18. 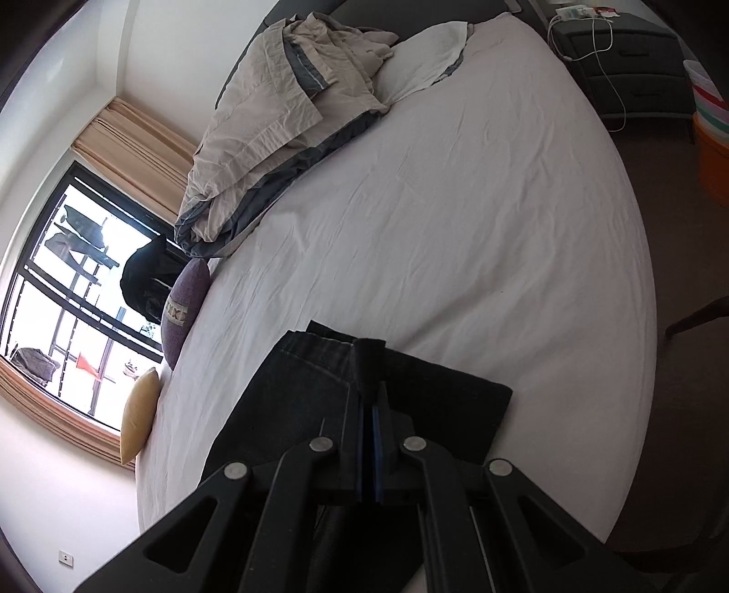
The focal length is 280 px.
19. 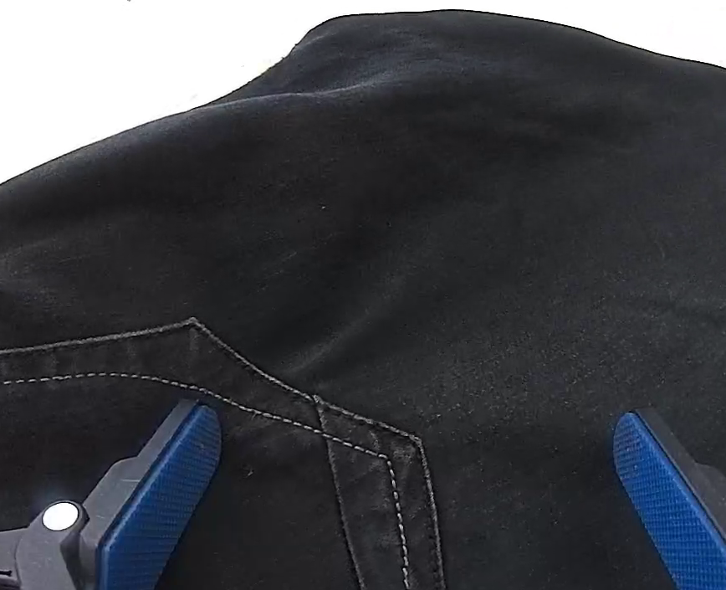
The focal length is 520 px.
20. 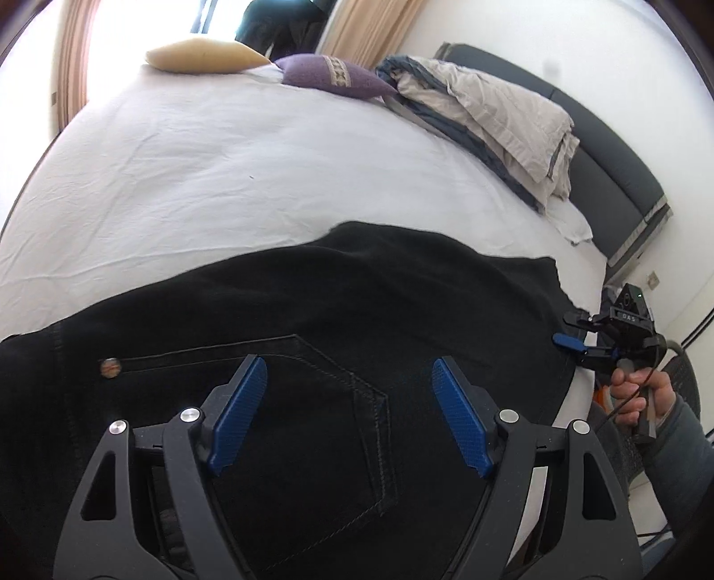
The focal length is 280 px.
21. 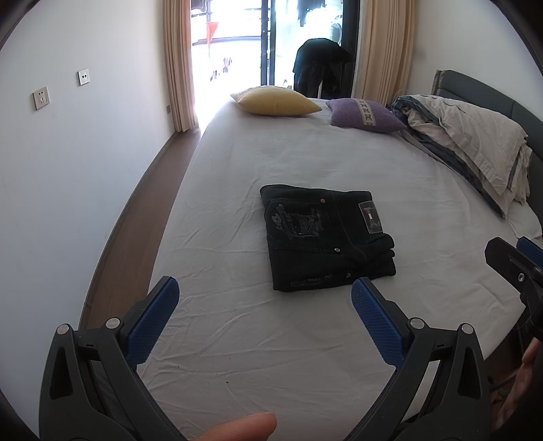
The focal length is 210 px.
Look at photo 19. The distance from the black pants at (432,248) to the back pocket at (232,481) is eight centimetres.
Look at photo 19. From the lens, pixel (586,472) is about eleven centimetres away.
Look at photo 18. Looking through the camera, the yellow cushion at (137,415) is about sixty-nine centimetres away.
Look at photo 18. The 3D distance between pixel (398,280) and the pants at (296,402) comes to eleven centimetres.
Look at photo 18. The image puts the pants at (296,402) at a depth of eighteen centimetres.
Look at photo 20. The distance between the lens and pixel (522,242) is fifty-two centimetres.
